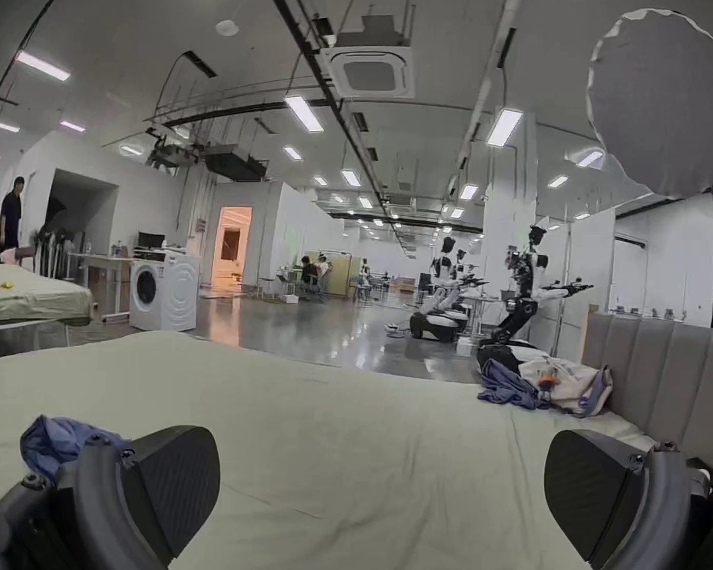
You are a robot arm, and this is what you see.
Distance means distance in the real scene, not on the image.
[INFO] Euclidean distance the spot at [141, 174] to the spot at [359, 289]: 6.36 metres
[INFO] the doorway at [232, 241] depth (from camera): 7.30 metres
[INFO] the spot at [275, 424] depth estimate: 0.62 metres
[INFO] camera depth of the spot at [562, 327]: 2.90 metres
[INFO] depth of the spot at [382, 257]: 7.59 metres
